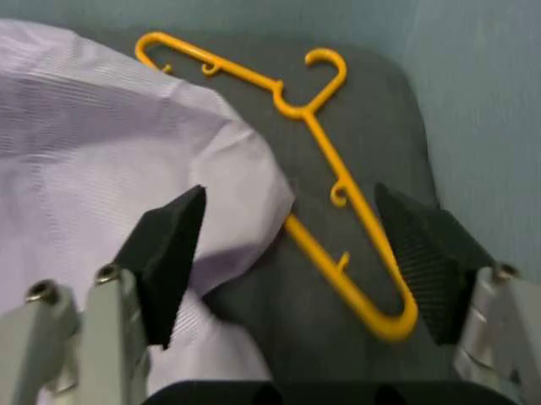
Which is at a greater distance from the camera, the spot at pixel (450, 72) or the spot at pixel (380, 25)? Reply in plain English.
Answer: My answer is the spot at pixel (380, 25).
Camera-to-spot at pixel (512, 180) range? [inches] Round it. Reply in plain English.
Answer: Depth: 8 inches.
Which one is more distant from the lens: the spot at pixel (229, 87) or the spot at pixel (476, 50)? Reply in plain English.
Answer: The spot at pixel (229, 87) is farther.
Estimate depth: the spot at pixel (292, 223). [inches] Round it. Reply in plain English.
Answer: The camera is 10 inches from the spot at pixel (292, 223).
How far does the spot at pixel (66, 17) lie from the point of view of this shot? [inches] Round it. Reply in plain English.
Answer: 19 inches or so.
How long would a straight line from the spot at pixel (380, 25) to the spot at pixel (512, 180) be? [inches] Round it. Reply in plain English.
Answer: Approximately 11 inches.
